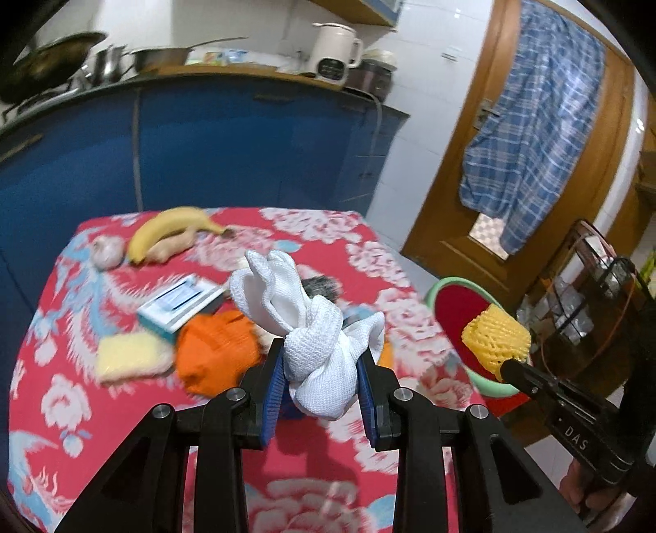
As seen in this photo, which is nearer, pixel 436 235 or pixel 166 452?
pixel 166 452

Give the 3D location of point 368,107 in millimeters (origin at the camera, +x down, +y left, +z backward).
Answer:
(-717, -191, -860)

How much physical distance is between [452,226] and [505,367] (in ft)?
4.127

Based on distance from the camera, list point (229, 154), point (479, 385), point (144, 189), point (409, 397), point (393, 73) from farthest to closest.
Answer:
point (393, 73), point (229, 154), point (144, 189), point (479, 385), point (409, 397)

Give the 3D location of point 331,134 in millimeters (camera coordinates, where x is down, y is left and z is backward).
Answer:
(-534, -31, -814)

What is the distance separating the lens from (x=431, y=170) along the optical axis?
116.5 centimetres

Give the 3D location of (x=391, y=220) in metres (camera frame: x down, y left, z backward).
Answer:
(-0.361, -0.413, -1.449)

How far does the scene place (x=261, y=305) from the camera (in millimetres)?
109

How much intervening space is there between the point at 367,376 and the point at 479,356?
143 millimetres

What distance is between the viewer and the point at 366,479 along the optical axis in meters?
0.164

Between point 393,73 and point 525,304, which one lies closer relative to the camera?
point 525,304

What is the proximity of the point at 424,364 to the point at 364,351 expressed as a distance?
19.9cm

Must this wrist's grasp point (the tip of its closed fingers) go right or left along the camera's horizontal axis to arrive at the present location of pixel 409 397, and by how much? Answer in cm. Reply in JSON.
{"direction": "right", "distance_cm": 2.8}

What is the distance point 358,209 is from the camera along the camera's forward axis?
1.382m

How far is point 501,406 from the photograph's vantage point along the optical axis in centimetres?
40.7

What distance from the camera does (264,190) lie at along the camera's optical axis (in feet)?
2.484

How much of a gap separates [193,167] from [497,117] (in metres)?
1.264

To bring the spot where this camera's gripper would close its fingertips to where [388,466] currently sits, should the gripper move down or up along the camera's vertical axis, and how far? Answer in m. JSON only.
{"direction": "down", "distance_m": 0.131}

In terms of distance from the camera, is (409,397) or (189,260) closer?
(409,397)

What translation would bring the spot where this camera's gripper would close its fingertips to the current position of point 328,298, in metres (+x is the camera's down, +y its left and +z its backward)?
(-0.016, -0.006, -0.137)

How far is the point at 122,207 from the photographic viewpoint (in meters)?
0.417

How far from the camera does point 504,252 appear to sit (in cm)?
108.2

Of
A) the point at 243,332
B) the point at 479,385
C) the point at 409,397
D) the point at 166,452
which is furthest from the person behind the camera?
the point at 479,385

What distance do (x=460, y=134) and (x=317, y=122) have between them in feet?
2.501

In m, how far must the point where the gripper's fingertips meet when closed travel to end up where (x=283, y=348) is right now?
0.031

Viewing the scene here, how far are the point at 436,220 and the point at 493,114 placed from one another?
68.3 centimetres

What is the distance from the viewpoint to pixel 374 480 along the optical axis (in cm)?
16.4
